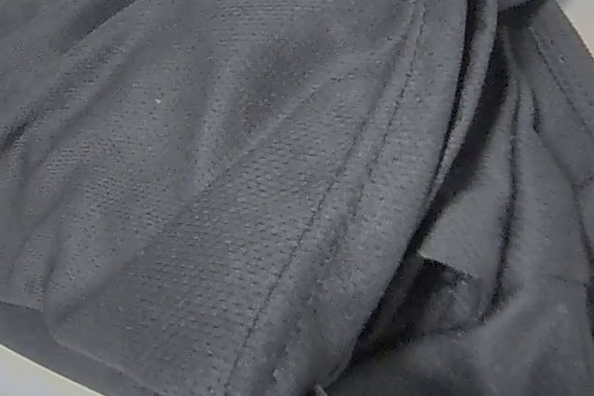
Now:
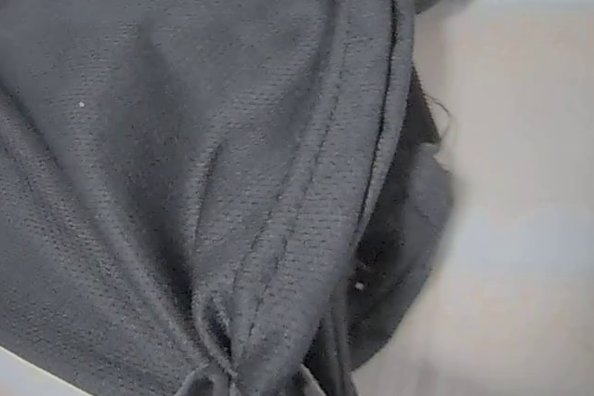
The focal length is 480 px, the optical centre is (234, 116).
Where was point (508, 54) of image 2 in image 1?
out of view
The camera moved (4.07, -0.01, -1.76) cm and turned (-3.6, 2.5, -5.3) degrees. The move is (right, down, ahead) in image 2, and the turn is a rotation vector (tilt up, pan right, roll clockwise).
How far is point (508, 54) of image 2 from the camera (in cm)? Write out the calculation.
Match in image 1: out of view, so can't triangulate
Depth ≈ 12.7 cm
